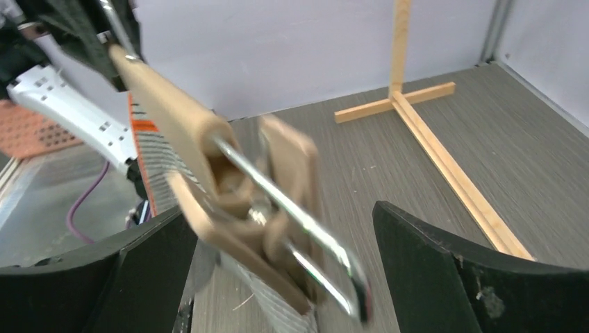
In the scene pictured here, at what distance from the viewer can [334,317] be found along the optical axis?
406mm

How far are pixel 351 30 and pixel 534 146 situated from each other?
0.437m

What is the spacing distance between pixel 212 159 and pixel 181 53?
70.0cm

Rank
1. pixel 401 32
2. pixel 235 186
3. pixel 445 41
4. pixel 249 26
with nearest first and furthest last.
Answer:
pixel 235 186, pixel 401 32, pixel 249 26, pixel 445 41

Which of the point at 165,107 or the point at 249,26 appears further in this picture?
the point at 249,26

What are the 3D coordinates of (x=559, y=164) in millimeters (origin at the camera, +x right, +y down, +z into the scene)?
(449, -10, 496)

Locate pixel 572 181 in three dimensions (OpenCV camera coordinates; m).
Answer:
(0.447, 0.018, 0.471)

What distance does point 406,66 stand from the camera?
0.774 meters

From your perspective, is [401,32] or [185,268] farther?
[401,32]

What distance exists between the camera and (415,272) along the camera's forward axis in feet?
0.331

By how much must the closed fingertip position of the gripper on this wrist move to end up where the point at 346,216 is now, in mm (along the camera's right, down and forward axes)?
(98, 60, 361)

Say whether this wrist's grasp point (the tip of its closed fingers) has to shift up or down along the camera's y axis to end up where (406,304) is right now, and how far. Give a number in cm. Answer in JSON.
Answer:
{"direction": "down", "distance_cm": 3.1}

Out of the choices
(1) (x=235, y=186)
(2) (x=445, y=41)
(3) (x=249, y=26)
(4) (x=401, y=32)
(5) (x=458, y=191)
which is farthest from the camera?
(2) (x=445, y=41)

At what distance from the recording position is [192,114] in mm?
81

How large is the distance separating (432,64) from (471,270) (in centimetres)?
83.4

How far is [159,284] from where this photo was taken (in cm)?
10.4

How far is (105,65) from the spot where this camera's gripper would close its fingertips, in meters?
0.143

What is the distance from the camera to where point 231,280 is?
1.548ft

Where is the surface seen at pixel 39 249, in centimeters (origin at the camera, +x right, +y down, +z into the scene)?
(-49.9, 15.7, 58.9)

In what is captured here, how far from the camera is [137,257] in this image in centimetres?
8.9

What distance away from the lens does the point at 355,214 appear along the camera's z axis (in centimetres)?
50.9

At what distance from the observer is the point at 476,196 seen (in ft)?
1.441

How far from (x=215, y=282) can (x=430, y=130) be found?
496 mm

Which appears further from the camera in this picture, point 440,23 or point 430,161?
point 440,23

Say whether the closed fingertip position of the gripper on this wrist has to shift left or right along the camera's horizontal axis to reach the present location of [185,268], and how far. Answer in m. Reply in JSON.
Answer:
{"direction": "left", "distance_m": 0.043}

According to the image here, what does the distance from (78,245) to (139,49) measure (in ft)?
1.779

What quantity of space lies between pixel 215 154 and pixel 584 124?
727 mm
